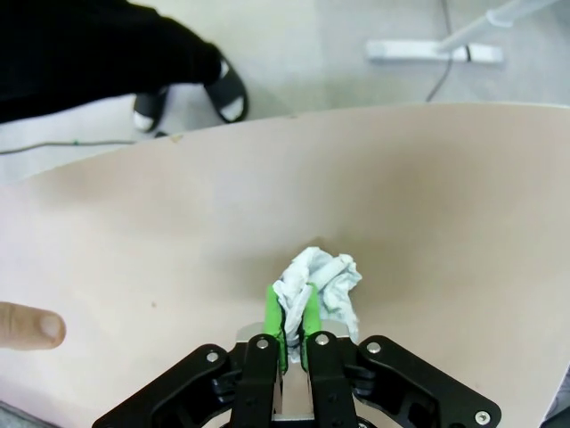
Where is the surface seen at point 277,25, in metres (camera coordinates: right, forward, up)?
(-0.018, 0.891, 0.615)

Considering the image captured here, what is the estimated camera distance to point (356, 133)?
0.474 ft

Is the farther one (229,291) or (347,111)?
(229,291)

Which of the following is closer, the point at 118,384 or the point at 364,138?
the point at 364,138

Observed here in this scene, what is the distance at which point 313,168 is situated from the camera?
0.151 metres

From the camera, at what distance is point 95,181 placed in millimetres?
167

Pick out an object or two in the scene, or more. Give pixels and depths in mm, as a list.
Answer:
- crumpled white paper wad [320, 285]: 142 mm

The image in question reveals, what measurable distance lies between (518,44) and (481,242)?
1140mm

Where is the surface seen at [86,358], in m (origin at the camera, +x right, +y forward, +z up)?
(-0.157, 0.211, -0.109)

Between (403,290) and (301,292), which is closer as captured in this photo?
(301,292)

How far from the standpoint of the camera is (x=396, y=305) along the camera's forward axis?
0.545ft

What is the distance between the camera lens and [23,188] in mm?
176

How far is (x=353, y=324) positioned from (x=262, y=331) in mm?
49

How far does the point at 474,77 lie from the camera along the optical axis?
85.2 centimetres

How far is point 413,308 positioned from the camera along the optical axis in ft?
0.544

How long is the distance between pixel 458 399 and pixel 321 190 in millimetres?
109

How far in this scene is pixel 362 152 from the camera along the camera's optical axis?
0.147m
